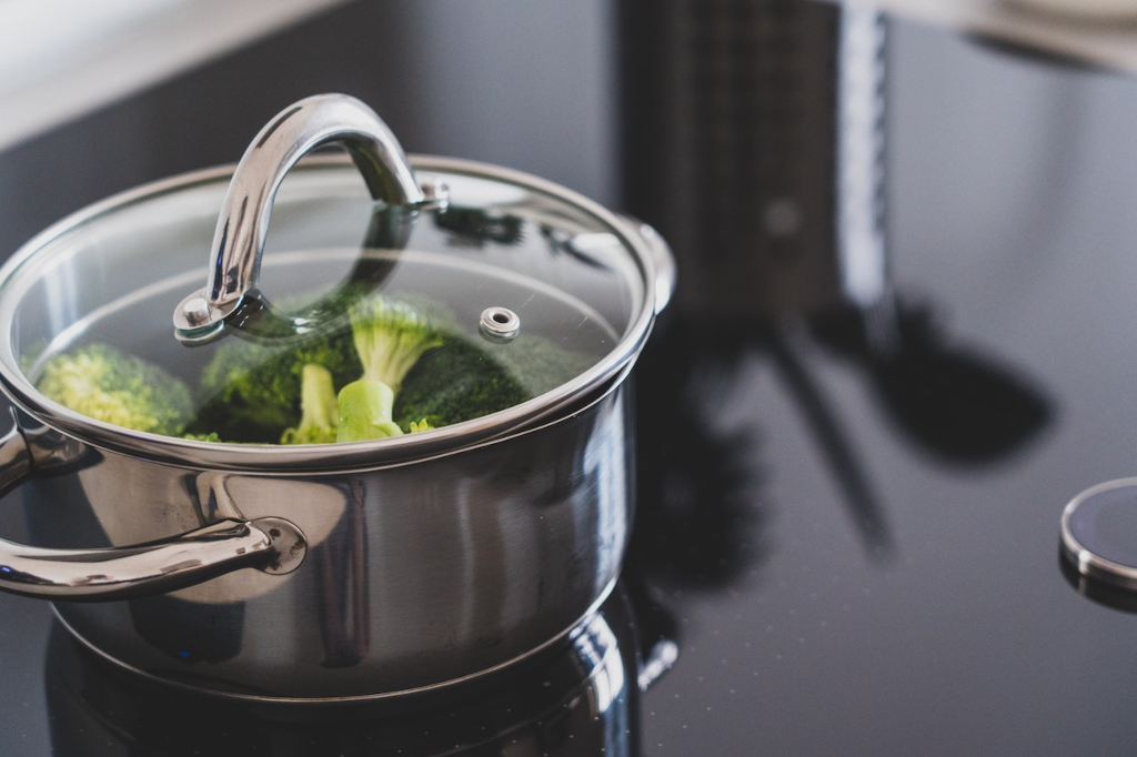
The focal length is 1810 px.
Q: In this image, is the broccoli floret at pixel (265, 384) over 1 meter away from the camera?
A: No
Q: am i right that point (962, 333) is further from camera than the broccoli stem at pixel (315, 410)
A: Yes
Q: Kindly provide the distance between the broccoli floret at pixel (265, 384) and point (440, 313). Answer in a sentence.
A: The 3D distance between the broccoli floret at pixel (265, 384) and point (440, 313) comes to 0.058 meters.
Q: Please compare point (672, 413) and point (440, 313) and say which is nearer to the camera. Answer in a sentence.
A: Of point (440, 313) and point (672, 413), the one nearer the lens is point (440, 313).
Q: What is the distance between the camera and the curved metal handle at pixel (265, 185)? Answer in a sentence.
A: In this image, the depth of the curved metal handle at pixel (265, 185) is roughly 0.525 meters.
